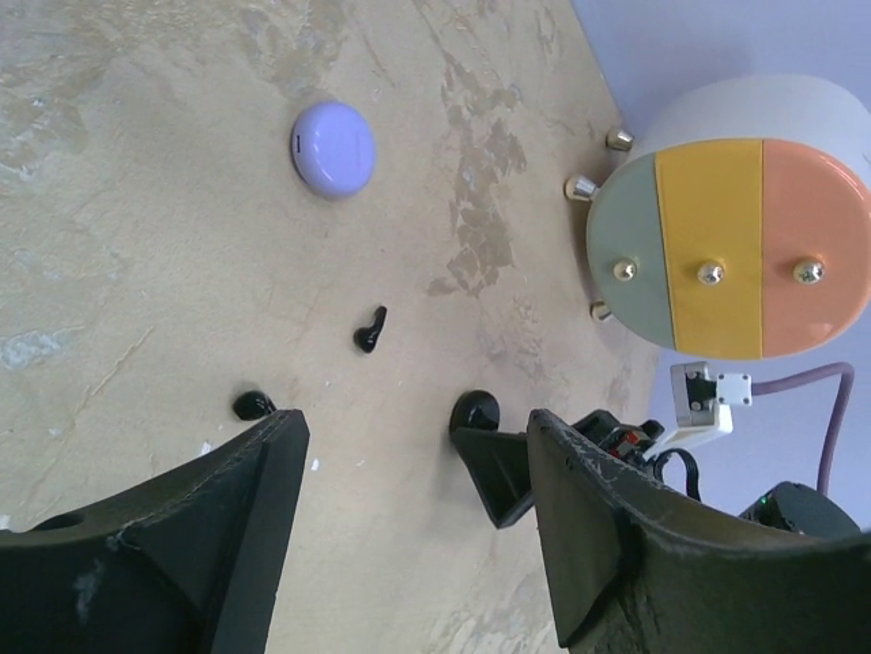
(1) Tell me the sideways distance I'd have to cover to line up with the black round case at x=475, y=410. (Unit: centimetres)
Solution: right by 3.5 cm
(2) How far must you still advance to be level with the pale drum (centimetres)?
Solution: 28.2 cm
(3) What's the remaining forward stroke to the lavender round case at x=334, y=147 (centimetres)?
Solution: 17.3 cm
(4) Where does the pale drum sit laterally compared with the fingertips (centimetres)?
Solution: right by 25.4 cm
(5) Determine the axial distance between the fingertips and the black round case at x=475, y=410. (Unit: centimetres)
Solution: 14.8 cm
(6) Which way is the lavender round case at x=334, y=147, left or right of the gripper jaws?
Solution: left
